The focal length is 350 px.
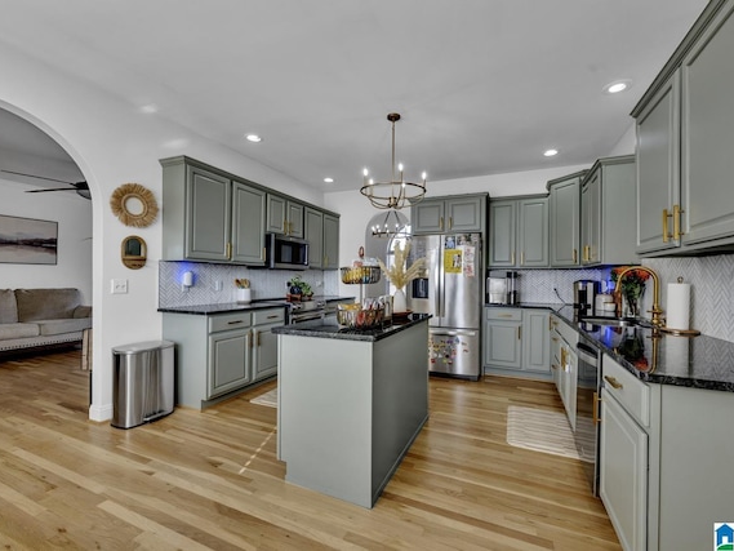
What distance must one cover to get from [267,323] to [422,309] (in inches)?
75.8

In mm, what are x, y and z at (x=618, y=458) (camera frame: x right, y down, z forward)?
(1103, 802, 1517)

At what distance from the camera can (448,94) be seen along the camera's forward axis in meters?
2.82

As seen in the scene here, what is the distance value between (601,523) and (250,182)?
406 centimetres

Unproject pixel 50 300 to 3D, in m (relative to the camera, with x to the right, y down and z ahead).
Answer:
(-4.99, 0.39, 5.66)

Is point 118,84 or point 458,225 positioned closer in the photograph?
point 118,84

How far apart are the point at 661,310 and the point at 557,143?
6.74ft

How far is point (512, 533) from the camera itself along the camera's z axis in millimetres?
1666

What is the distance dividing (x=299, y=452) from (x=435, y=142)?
3.21m

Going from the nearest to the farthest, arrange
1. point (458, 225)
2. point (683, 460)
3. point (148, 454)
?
point (683, 460), point (148, 454), point (458, 225)

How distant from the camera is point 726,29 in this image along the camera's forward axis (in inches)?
49.7

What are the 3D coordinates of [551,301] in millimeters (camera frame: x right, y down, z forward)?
(2443, 341, 4598)

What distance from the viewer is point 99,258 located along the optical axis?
2974 mm

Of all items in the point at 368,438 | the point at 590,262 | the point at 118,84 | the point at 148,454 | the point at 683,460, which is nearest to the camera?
the point at 683,460

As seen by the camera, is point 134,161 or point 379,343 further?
point 134,161

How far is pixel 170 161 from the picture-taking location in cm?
335

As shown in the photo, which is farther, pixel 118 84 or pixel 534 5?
pixel 118 84

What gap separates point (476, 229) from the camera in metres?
4.42

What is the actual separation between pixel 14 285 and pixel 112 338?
4099 mm

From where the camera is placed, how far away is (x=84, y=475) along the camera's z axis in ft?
7.06

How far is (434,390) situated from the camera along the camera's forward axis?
3.87 m

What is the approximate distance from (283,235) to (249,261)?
67 cm

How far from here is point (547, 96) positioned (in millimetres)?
2811
